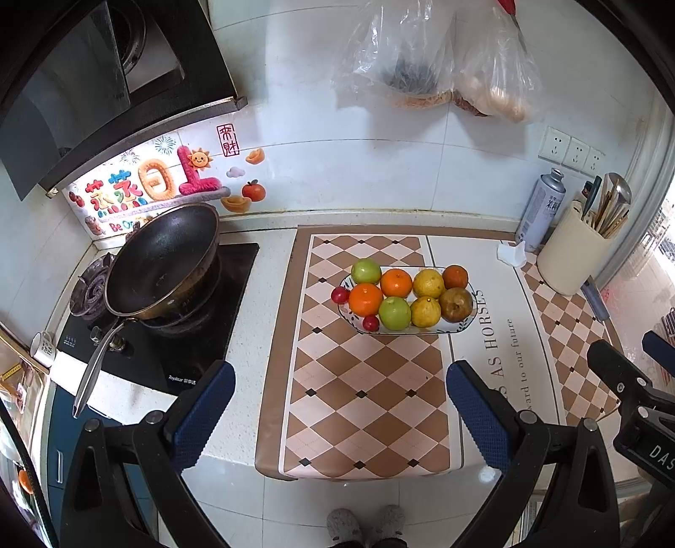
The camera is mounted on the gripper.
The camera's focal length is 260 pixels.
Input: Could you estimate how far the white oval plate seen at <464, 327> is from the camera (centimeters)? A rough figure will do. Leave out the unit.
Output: 43
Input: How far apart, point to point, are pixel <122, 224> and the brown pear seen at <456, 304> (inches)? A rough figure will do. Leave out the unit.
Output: 39
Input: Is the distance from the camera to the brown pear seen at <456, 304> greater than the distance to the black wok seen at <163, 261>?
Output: no
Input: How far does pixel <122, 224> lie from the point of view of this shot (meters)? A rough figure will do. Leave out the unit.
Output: 0.63
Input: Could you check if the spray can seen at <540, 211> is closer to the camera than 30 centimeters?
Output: no
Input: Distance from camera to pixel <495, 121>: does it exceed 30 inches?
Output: no
